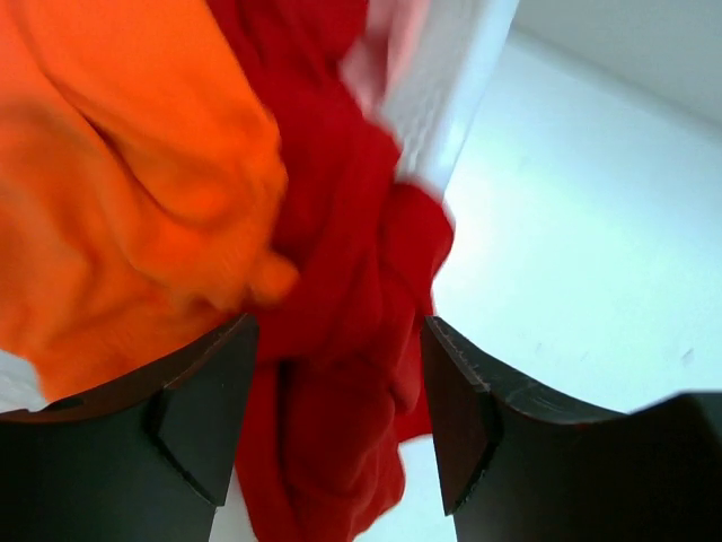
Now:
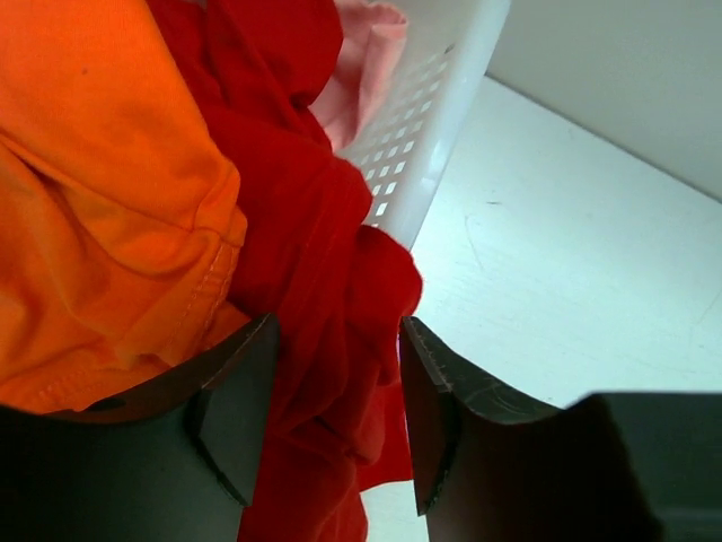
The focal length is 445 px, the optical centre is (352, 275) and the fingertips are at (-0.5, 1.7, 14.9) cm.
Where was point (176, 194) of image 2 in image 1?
[221, 149]
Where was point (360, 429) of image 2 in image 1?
[398, 368]
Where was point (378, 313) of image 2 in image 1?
[412, 259]
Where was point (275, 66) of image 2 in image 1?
[309, 28]
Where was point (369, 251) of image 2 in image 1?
[402, 200]
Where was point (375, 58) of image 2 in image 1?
[400, 22]
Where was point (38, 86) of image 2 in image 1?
[105, 50]
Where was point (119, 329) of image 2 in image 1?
[173, 277]
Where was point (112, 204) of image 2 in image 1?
[166, 160]
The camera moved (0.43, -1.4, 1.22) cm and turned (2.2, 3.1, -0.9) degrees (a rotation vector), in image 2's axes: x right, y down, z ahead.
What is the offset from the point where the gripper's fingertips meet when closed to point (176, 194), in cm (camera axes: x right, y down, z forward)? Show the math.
Match in image 1: (221, 149)
Lens distortion: small
Corrected for the turn = (221, 149) rotated by (-2.2, -3.1, 0.9) degrees = (198, 163)
Shift in y = 163 - 194 = -31 px
Pixels from centre = 163 - 275 = -112 px
Depth = (focal length * move down - pixels from centre * move ahead) / shift = (445 * (-1.4) - (-112) * 1.22) / (-31) = (-623 - (-136.64)) / (-31) = -486.36 / (-31) = 15.7 cm
Right of the camera = (x - centre x) * depth / focal length = (176 - 352) * 15.7 / 445 = -6.2 cm
Down from the camera = (y - centre y) * depth / focal length = (194 - 275) * 15.7 / 445 = -2.9 cm
From the fingertips = (right, down, depth) - fingertips = (-6.2, -2.9, 15.7) - (-0.5, 1.7, 14.9) = (-5.7, -4.6, 0.8) cm
Between the fingers? no
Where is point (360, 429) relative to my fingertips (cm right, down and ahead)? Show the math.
Match in image 1: (398, 368)
Lens distortion: small
Corrected for the turn = (398, 368) rotated by (-2.2, -3.1, 0.9) degrees = (372, 386)
Shift in y = 386 - 429 = -43 px
Pixels from centre = 386 - 275 = 111 px
Depth = (focal length * move down - pixels from centre * move ahead) / shift = (445 * (-1.4) - 111 * 1.22) / (-43) = (-623 - 135.42) / (-43) = -758.42 / (-43) = 17.6 cm
Right of the camera = (x - centre x) * depth / focal length = (360 - 352) * 17.6 / 445 = 0.3 cm
Down from the camera = (y - centre y) * depth / focal length = (429 - 275) * 17.6 / 445 = 6.1 cm
From the fingertips = (right, down, depth) - fingertips = (0.3, 6.1, 17.6) - (-0.5, 1.7, 14.9) = (0.8, 4.4, 2.7) cm
Between the fingers? no
